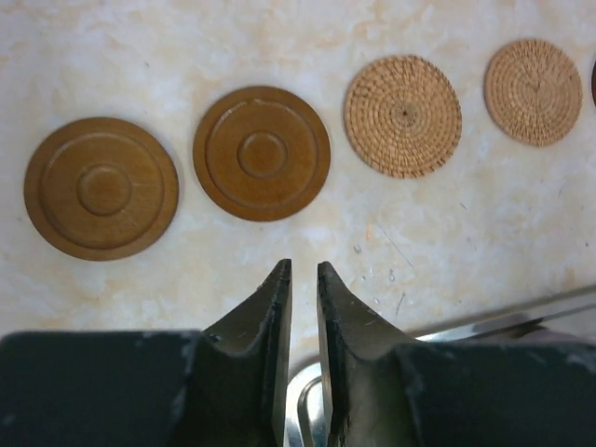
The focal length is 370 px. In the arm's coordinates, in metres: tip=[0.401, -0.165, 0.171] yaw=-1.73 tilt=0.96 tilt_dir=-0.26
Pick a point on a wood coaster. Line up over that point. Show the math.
Wood coaster: at (102, 179)
Spot straight below the gripper: (283, 262)
Error right in the picture ≈ -0.139 m
Error up in the picture ≈ 0.065 m
Picture right, in the arm's axes = (cos(yaw), sin(yaw)) = (cos(-1.73), sin(-1.73)) = (-0.159, -0.987)
Picture up, in the arm's axes = (-sin(yaw), cos(yaw)) = (0.987, -0.159)
Move = error right * picture right + error up * picture up = -0.139 * (-0.159, -0.987) + 0.065 * (0.987, -0.159) = (0.086, 0.127) m
New position = tip + move = (0.401, -0.165) + (0.086, 0.127) = (0.487, -0.038) m
Distance to move = sqrt(0.086^2 + 0.127^2) = 0.153 m
Lined up already (within 0.02 m)? 0.153 >= 0.02, so no
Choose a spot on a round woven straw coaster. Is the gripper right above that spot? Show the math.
Round woven straw coaster: at (402, 114)
Spot straight below the gripper: (283, 262)
Error right in the picture ≈ 0.102 m
Error up in the picture ≈ 0.127 m
Picture right, in the arm's axes = (cos(yaw), sin(yaw)) = (cos(-1.73), sin(-1.73)) = (-0.159, -0.987)
Picture up, in the arm's axes = (-sin(yaw), cos(yaw)) = (0.987, -0.159)
Move = error right * picture right + error up * picture up = 0.102 * (-0.159, -0.987) + 0.127 * (0.987, -0.159) = (0.109, -0.121) m
New position = tip + move = (0.401, -0.165) + (0.109, -0.121) = (0.510, -0.286) m
Distance to move = sqrt(0.109^2 + (-0.121)^2) = 0.163 m
Lined up (within 0.02 m)? 0.163 >= 0.02, so no
